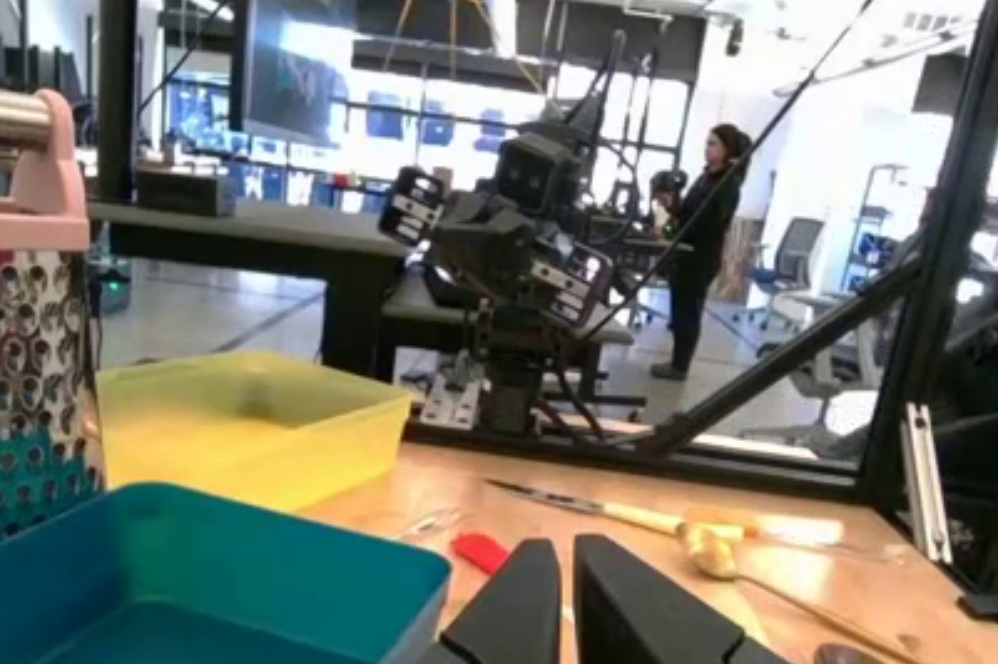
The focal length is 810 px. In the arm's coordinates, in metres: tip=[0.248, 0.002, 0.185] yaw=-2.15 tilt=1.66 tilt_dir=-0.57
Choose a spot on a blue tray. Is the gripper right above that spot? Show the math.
Blue tray: pixel (180, 617)
Where the gripper would land: below the image
Offset right in the image ≈ -0.149 m
Offset up in the image ≈ 0.290 m
Image right, in the arm's axes = (cos(yaw), sin(yaw)) = (cos(-2.15), sin(-2.15)) = (-0.547, -0.837)
Image up, in the arm's axes = (-sin(yaw), cos(yaw)) = (0.837, -0.547)
Move = offset right × image right + offset up × image up = -0.149 × (-0.547, -0.837) + 0.290 × (0.837, -0.547) = (0.324, -0.034) m
Target = tip + move = (0.248, 0.002) + (0.324, -0.034) = (0.572, -0.032) m
Length of the move = √(0.324² + (-0.034)²) = 0.326 m
Lined up (within 0.02 m)? 0.326 ≥ 0.02, so no
